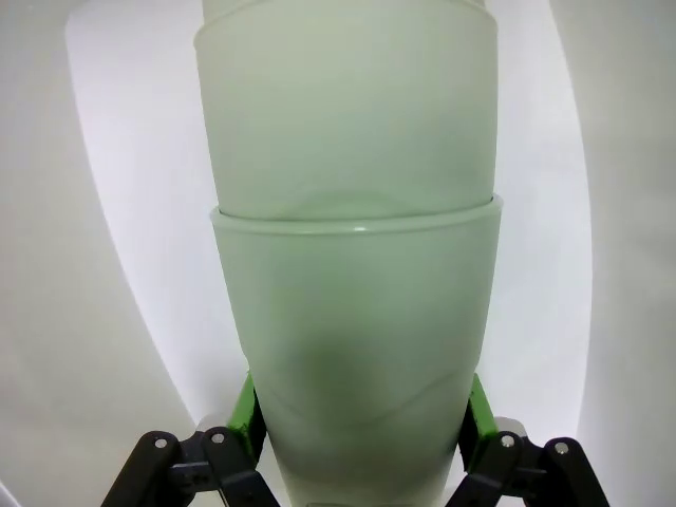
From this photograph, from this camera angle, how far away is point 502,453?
0.08 m

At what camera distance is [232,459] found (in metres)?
0.08

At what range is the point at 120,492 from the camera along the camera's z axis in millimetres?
69
